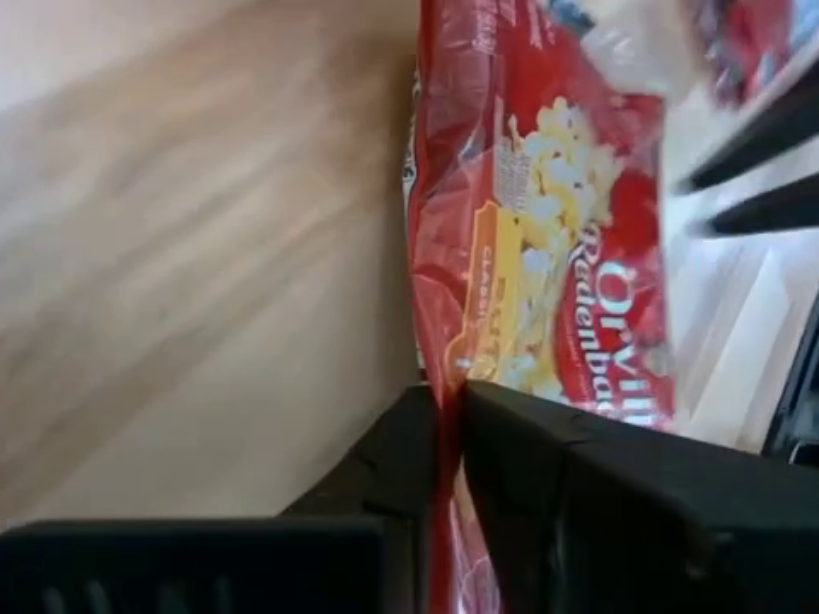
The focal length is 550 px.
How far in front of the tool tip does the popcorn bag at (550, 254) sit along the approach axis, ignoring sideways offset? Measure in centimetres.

Close to 3.5 cm.

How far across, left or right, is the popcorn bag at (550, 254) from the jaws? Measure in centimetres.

My estimate is 2.8 cm to the right.

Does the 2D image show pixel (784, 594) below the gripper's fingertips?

Yes.

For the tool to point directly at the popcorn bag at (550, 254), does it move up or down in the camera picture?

I'd say up.

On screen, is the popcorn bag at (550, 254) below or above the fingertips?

In the photo, the popcorn bag at (550, 254) is above the fingertips.

